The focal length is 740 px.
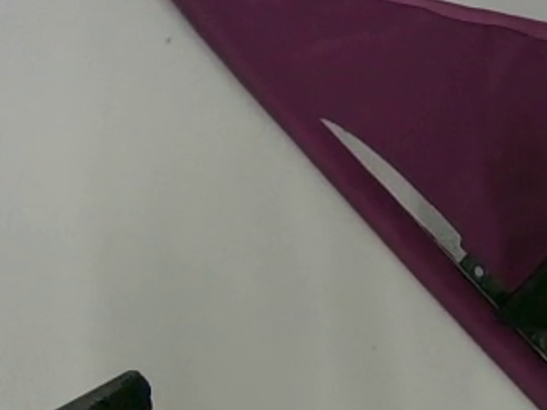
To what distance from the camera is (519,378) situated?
1.466 feet

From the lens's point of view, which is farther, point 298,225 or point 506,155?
point 506,155

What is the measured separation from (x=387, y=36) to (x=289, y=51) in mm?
76

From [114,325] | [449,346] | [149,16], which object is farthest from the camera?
[149,16]

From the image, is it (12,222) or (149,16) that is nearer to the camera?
(12,222)

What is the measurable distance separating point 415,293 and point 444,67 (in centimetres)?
17.7

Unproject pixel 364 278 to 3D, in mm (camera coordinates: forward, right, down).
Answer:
(453, 57, 45)

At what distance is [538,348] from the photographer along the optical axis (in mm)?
449

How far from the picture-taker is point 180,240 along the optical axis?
0.436 metres

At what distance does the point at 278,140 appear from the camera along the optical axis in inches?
18.86

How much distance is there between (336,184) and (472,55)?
0.525ft

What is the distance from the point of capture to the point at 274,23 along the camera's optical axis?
0.515 meters

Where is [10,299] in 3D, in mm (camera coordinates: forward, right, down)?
(403, -137, 50)

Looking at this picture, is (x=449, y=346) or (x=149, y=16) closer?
(x=449, y=346)

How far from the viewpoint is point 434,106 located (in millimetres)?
519

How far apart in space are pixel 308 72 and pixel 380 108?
0.054 m

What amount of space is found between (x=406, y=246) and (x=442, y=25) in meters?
0.184

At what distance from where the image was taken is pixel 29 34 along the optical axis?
47.0 cm

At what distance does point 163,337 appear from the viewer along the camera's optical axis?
1.350 ft

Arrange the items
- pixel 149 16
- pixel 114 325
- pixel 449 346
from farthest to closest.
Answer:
pixel 149 16 → pixel 449 346 → pixel 114 325

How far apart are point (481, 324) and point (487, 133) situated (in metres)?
0.144

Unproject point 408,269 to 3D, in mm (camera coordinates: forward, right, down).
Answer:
(462, 86, 41)

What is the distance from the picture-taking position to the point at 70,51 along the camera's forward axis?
1.547 feet
